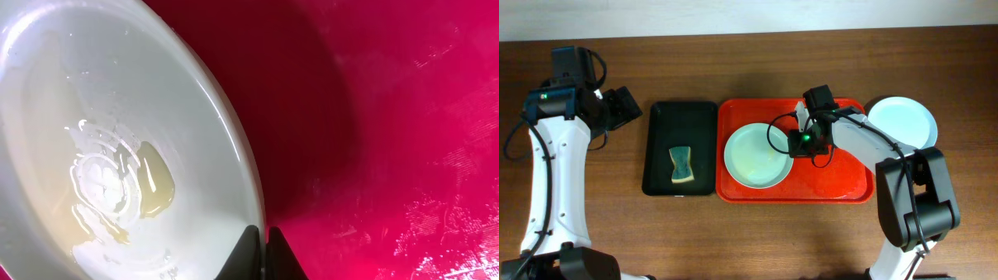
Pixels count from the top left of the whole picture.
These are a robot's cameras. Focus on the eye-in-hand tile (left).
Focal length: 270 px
Using the camera on my hand, how far up or down is the red tray at pixel 413,117 from where I point?
[1] 45 millimetres down [2] 45 millimetres up
[2]

What's the camera's distance to the plate at pixel 98,142?
[1] 131 millimetres [2] 92 millimetres
[1]

alignment move for the plate at pixel 98,142?
[1] 81 millimetres to the left; 16 millimetres up [2] 81 millimetres to the right; 16 millimetres up
[1]

is the red tray at pixel 413,117 more right than the gripper fingers
[1] No [2] Yes
[2]

